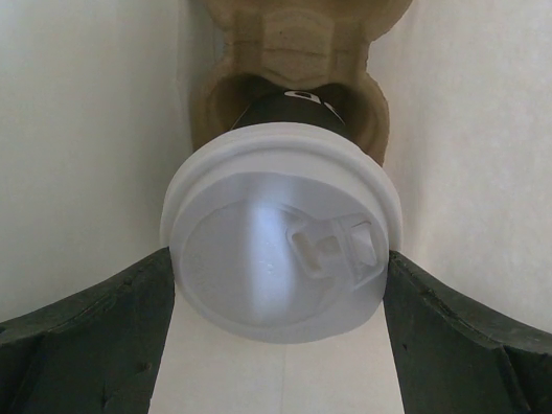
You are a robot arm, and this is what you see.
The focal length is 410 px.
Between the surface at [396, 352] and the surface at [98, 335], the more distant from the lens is the surface at [396, 352].
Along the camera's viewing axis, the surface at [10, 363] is 0.06 meters out.
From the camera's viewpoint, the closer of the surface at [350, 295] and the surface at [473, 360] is the surface at [473, 360].
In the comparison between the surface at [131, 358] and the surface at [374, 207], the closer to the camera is the surface at [131, 358].
